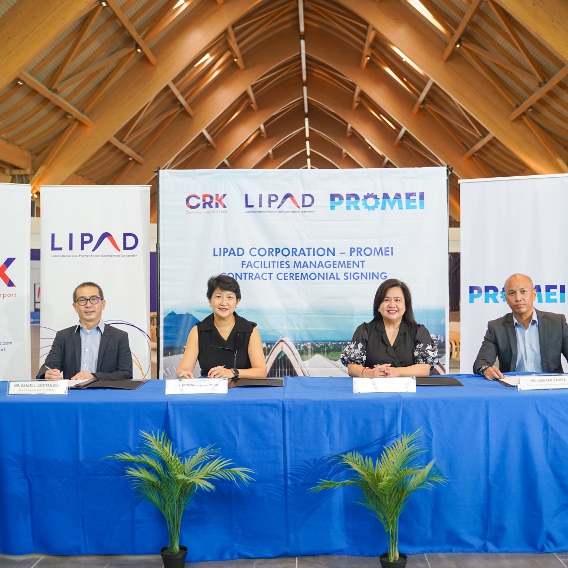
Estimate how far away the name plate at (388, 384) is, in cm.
230.9
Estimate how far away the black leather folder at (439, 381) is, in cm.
246.1
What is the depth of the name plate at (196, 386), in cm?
232.4
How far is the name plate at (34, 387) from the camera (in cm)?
229.1
